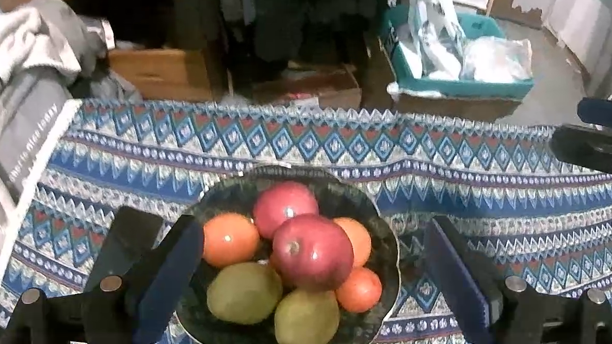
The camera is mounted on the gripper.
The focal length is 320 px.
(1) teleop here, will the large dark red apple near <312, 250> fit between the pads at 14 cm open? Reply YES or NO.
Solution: YES
